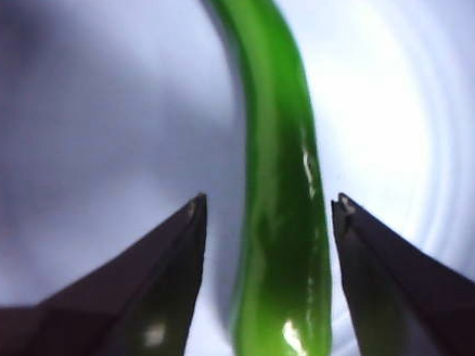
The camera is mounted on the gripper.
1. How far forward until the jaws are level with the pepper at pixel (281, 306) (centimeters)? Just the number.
4.4
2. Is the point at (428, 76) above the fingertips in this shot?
yes
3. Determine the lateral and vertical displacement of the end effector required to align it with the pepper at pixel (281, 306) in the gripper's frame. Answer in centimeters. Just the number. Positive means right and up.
0.4, -7.2
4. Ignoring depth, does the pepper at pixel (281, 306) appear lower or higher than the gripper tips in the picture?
lower
